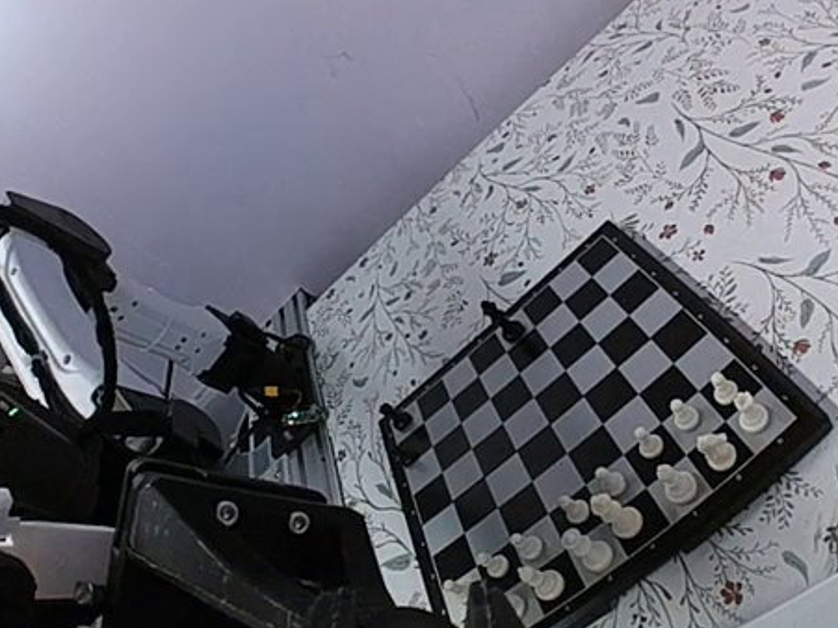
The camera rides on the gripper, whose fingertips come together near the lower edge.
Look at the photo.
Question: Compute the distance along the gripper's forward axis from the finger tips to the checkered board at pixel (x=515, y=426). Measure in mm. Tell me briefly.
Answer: It's 315 mm.

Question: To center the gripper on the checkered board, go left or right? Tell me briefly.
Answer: Hmm, right.

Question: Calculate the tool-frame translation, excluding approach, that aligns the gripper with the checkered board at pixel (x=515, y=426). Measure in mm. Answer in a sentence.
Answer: It's 86 mm to the right and 202 mm down in the gripper's frame.

